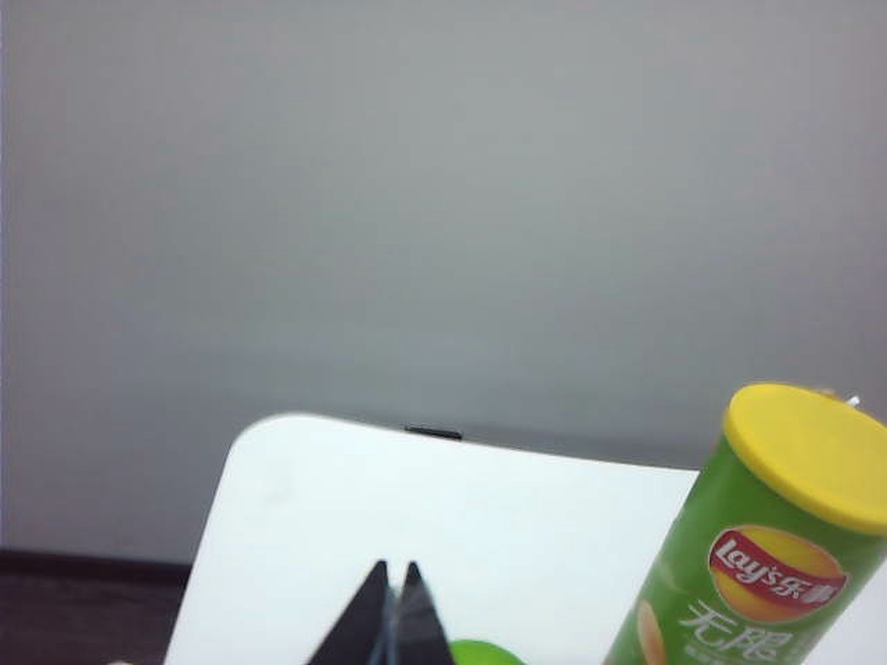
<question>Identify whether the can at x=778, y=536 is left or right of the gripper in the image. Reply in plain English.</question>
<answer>To grasp the can at x=778, y=536, the jaws have to slide right.</answer>
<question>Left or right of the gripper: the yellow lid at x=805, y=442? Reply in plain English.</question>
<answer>For alignment with the yellow lid at x=805, y=442, the direction of travel is right.</answer>
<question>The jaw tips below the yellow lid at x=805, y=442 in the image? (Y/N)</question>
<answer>Y.</answer>
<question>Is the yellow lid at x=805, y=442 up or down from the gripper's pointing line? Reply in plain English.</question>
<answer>In the tool frame, pointing straight at the yellow lid at x=805, y=442 requires the gripper to move down.</answer>
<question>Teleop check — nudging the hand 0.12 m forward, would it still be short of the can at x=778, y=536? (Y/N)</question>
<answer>N.</answer>
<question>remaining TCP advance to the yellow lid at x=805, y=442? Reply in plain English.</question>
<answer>The forward offset of the yellow lid at x=805, y=442 from the gripper's fingertips along the tool axis is 0.115 m.</answer>
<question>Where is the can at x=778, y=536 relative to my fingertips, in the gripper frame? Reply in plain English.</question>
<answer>In the end effector's own frame, reaching the can at x=778, y=536 takes a move of 0.118 m to the right, 0.085 m down and 0.091 m forward.</answer>
